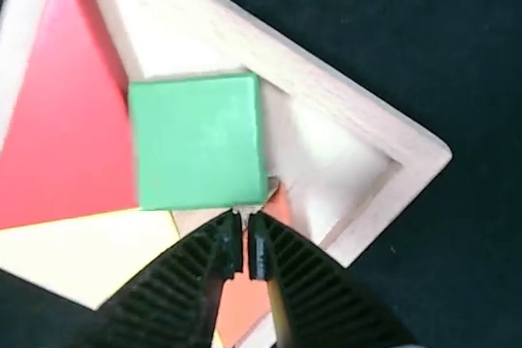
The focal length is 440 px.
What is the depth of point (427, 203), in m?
0.144
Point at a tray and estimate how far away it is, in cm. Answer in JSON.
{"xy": [382, 128], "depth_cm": 12.7}
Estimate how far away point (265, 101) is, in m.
0.130
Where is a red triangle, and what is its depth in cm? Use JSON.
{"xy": [55, 123], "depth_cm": 12.9}
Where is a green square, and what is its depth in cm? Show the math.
Position in the image: (199, 142)
Opposite edges: (193, 77), (204, 208)
Span in the image = √((204 − 193)² + (208 − 77)²) = 131 px
Actual span ≈ 3.8 cm
Depth = focal length × actual span ÷ span in the image = 440 × 3.8 ÷ 131 = 12.8 cm
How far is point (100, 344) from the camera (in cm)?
8.3
